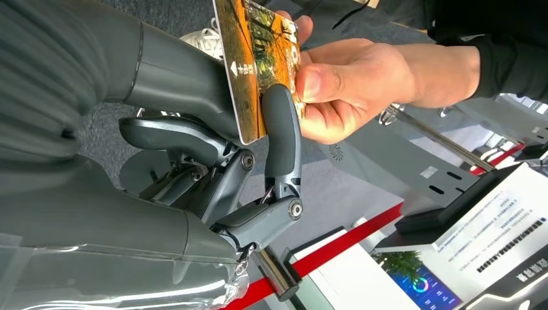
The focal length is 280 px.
Length of the straight line joining the point at [200, 25] and the point at [86, 142]? In centimetres, please. Number only.
64.3
